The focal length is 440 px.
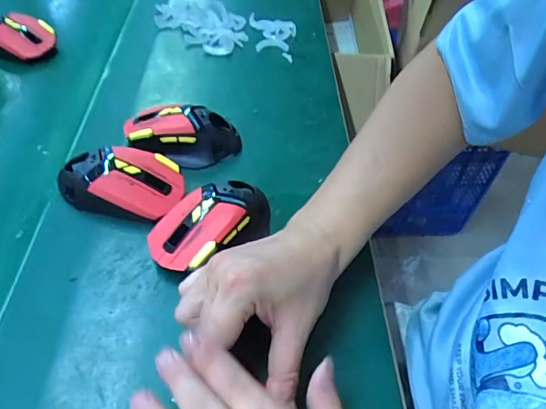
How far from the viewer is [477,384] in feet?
0.950

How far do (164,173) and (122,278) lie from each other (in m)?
0.106

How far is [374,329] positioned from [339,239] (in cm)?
7.9

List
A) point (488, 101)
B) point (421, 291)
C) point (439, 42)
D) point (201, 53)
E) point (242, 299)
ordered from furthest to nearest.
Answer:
point (421, 291) → point (201, 53) → point (439, 42) → point (488, 101) → point (242, 299)

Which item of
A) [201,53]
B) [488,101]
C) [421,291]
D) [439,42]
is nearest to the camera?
[488,101]

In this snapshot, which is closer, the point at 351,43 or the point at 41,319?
the point at 41,319

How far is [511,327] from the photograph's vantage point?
27.9 centimetres

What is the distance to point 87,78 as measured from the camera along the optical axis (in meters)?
1.129

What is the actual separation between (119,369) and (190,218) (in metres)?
0.126

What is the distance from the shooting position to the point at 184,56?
2.050ft

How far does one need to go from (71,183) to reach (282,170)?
20.4 centimetres

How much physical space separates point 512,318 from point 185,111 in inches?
13.78

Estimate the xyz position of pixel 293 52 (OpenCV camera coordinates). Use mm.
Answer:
(28, -213, 616)

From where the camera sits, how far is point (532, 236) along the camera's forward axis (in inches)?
10.76

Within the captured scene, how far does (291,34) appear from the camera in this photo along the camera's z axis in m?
0.657

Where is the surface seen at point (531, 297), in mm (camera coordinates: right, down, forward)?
(162, 58, 274)

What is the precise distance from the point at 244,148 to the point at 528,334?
31.5 centimetres

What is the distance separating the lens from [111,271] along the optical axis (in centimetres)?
36.7

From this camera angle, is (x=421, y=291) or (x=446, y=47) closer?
(x=446, y=47)

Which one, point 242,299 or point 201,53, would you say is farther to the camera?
point 201,53

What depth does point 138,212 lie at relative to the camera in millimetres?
395

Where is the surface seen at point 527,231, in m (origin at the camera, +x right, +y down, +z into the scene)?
(0.160, 0.017, 0.276)

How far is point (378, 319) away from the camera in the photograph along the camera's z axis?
35.3 cm
